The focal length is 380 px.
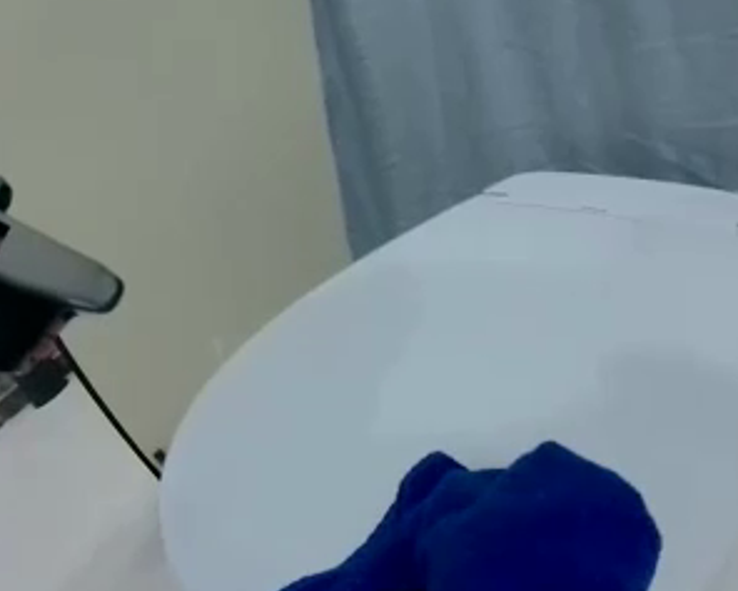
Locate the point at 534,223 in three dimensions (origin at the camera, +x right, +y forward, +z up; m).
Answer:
(0.186, 0.418, 0.091)

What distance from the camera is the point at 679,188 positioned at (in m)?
0.441

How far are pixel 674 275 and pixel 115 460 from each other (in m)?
1.044

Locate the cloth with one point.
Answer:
(494, 554)

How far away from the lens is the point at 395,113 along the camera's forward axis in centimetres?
97.8

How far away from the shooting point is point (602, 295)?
264mm

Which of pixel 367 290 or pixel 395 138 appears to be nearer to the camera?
pixel 367 290

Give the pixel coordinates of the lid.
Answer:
(507, 380)

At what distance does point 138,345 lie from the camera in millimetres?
819

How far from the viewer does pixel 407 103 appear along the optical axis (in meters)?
0.936

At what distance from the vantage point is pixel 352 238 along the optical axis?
1257 mm

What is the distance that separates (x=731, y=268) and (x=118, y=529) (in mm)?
1124

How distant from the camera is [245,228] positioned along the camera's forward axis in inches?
39.37

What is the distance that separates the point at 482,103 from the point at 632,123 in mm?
316

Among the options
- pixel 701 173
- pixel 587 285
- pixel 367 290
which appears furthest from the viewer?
pixel 701 173

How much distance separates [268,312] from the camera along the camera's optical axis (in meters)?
1.055

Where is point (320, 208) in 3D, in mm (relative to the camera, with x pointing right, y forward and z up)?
(-143, 1161, 255)

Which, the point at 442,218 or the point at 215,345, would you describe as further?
the point at 215,345

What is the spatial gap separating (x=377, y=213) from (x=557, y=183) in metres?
0.674
